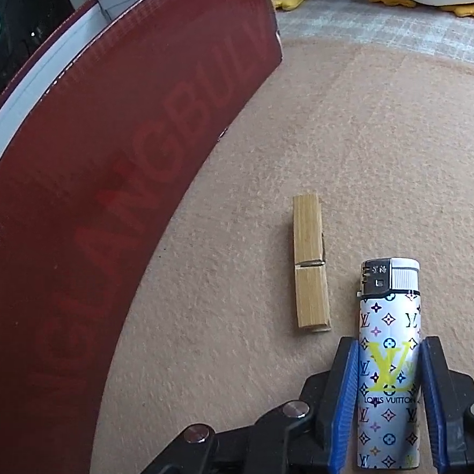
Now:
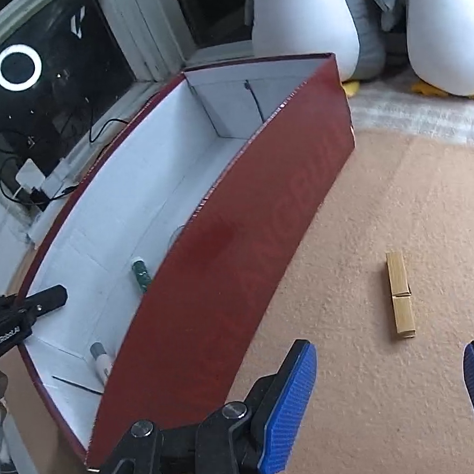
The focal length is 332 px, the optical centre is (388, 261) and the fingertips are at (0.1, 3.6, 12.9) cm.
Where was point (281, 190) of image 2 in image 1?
[152, 111]
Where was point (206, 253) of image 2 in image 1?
[28, 214]
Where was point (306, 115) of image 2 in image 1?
[196, 6]
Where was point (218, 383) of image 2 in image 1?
[80, 386]
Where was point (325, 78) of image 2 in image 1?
out of view
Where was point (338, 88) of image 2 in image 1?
out of view
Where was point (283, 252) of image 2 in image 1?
[161, 201]
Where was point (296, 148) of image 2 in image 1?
[178, 51]
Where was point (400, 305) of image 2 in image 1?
[305, 281]
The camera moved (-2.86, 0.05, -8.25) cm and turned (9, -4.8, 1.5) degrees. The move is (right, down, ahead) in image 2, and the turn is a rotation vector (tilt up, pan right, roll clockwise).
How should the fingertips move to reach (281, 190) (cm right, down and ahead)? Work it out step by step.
Same point in image 1: (152, 111)
Lens distortion: too large to triangulate
Estimated depth ≈ 20.8 cm
Right of the camera ≈ -7.1 cm
Down from the camera ≈ -4.7 cm
From the fingertips = (right, down, depth) − fingertips = (-7.1, -4.7, 20.8) − (0.1, 3.6, 12.9) = (-7.2, -8.3, 7.9) cm
Would the fingertips close on that exact spot? no
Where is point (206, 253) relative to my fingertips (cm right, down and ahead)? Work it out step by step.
Same point in image 1: (28, 214)
Lens distortion: too large to triangulate
Estimated depth ≈ 15.7 cm
Right of the camera ≈ -9.7 cm
Down from the camera ≈ -0.4 cm
From the fingertips = (right, down, depth) − fingertips = (-9.7, -0.4, 15.7) − (0.1, 3.6, 12.9) = (-9.8, -4.0, 2.8) cm
Would the fingertips close on that exact spot? no
